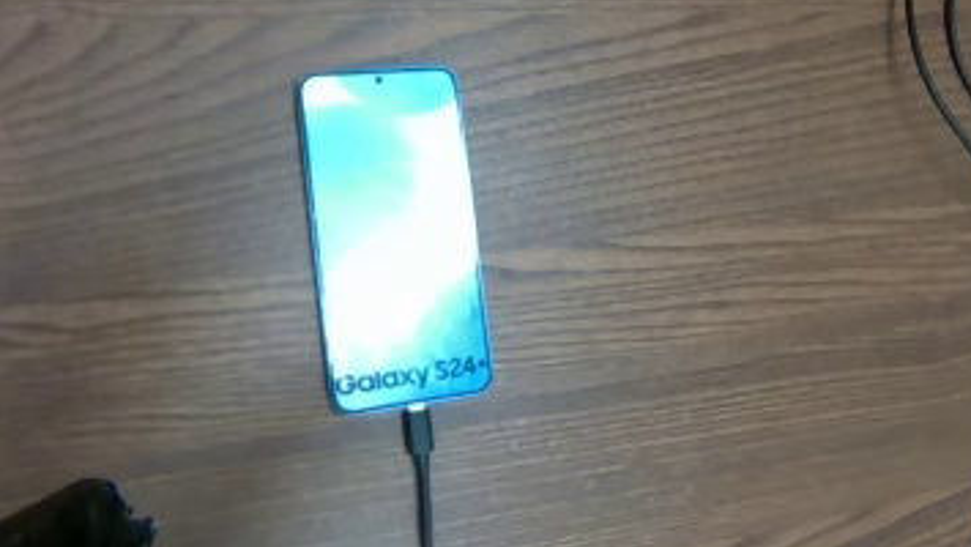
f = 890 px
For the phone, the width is 7 centimetres.
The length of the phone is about 16 centimetres.
